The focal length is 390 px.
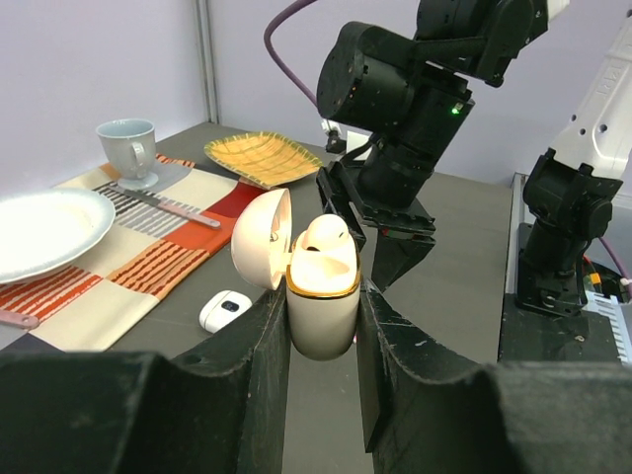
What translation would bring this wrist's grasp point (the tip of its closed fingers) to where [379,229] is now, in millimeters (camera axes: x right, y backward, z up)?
(51, -192, 26)

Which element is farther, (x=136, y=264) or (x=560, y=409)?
(x=136, y=264)

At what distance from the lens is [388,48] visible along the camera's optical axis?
257mm

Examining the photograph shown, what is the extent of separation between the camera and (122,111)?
754mm

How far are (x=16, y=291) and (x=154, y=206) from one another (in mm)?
214

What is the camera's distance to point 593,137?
393mm

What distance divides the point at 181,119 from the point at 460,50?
2.574ft

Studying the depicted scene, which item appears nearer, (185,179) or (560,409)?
(560,409)

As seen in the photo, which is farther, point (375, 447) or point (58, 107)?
point (58, 107)

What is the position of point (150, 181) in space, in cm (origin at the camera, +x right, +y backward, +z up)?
(-28.8, -64.9, 9.5)

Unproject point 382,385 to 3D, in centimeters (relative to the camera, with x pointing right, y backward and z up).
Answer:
(1.1, -7.1, -2.7)

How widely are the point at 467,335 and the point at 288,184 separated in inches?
15.63

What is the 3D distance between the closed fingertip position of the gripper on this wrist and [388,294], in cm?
32.5

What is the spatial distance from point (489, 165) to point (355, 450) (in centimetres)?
64.8

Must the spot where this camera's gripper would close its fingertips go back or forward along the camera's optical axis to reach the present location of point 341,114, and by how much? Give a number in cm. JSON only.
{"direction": "forward", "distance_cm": 11.5}

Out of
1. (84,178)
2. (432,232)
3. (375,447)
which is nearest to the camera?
(375,447)

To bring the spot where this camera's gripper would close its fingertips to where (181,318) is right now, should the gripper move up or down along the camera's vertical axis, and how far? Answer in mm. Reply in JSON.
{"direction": "down", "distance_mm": 68}

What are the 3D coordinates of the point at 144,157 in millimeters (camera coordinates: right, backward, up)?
(-274, -596, 125)

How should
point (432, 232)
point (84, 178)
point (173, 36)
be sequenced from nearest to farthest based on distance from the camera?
point (432, 232)
point (84, 178)
point (173, 36)

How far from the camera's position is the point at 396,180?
0.325m

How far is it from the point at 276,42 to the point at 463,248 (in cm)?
59.3

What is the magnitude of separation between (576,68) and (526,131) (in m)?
0.123

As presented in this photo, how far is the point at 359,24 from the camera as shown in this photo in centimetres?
25.4

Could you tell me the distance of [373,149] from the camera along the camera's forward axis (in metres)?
0.338

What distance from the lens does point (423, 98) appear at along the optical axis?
28.4cm

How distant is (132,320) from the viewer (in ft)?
1.321

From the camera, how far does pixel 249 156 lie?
75.3cm
